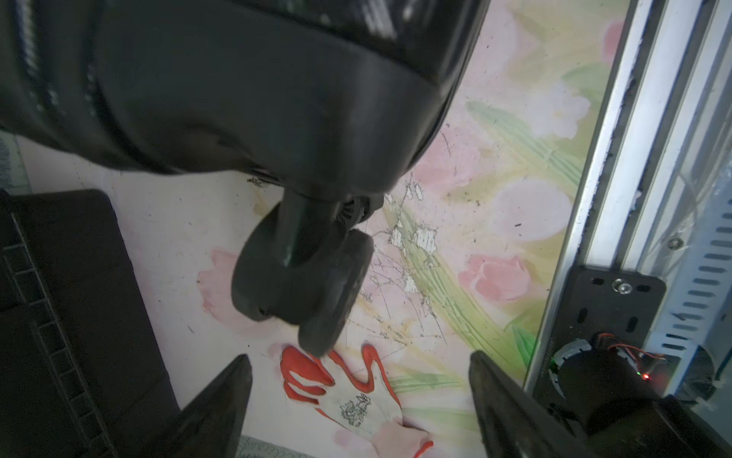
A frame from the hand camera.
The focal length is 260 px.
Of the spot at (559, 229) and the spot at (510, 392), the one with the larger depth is the spot at (559, 229).
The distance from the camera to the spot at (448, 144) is 9.6 inches.
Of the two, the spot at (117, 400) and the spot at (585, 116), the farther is the spot at (117, 400).
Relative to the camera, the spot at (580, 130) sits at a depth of 8.6 inches.
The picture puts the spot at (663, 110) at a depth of 8.0 inches.
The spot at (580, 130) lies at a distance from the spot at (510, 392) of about 9.3 inches.
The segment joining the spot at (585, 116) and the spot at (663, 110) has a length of 2.1 inches.
